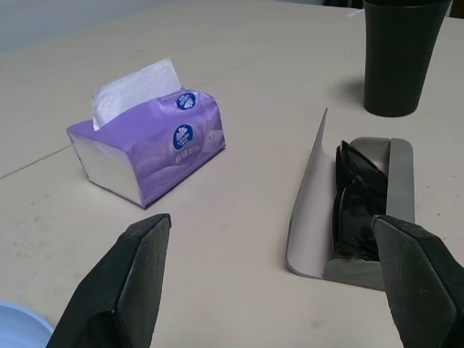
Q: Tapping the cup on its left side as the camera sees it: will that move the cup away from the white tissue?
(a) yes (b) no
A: (a)
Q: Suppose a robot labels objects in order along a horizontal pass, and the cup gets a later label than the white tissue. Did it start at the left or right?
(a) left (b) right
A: (a)
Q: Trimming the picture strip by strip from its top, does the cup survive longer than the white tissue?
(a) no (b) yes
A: (a)
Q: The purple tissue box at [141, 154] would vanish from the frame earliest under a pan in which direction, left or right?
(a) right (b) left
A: (a)
